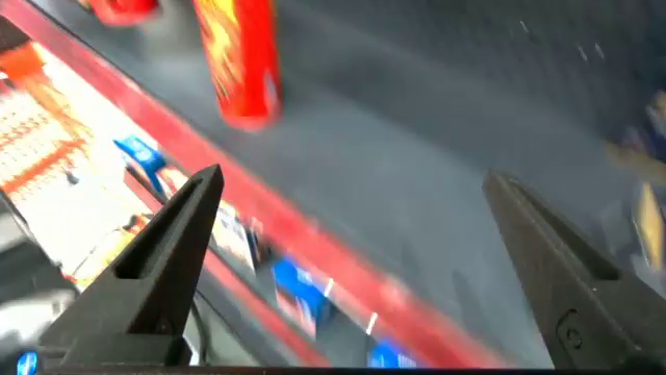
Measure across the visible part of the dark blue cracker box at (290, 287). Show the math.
Physical size ≈ 12.5 cm
Edge pixels: (272, 269), (325, 321)
Apparent size = √((325 - 272)² + (321 - 269)²) = 74 px
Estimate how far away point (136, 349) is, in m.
0.061
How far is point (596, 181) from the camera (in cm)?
31.6
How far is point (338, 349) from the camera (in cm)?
58.1
